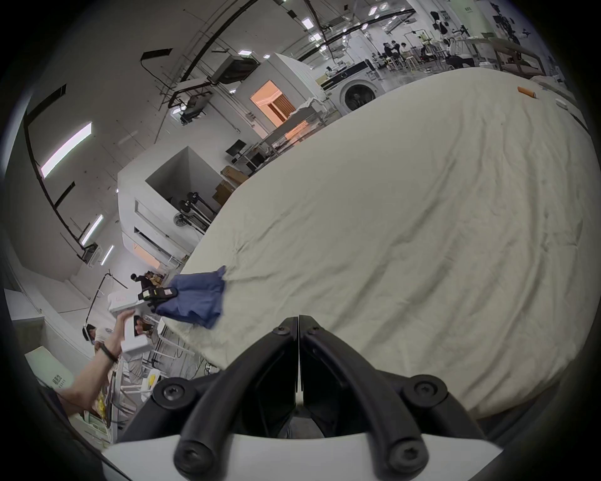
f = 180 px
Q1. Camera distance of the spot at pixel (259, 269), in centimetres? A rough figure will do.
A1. 38 cm

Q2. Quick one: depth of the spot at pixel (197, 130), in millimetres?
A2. 4758 mm

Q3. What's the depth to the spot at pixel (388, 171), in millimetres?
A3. 293 mm

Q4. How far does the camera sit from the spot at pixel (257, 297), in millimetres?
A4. 322 mm

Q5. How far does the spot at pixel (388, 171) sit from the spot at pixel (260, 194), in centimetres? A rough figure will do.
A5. 59 cm

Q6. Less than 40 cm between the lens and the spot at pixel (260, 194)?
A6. no

